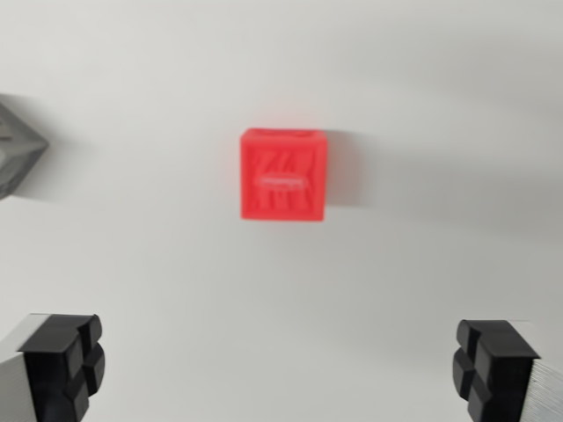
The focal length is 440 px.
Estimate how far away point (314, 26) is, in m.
0.30
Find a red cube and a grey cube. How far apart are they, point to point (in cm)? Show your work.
Red cube: pixel (282, 160), depth ~ 27.8 cm
Grey cube: pixel (22, 145), depth ~ 30.1 cm
Difference across the image ~ 17.6 cm
Depth difference = 30.1 - 27.8 = 2.3 cm
Total distance = sqrt(difference across the image**2 + depth difference**2) = sqrt(17.6**2 + 2.3**2) = 17.7 cm
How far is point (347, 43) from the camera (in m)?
0.31
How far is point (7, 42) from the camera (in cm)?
30.7
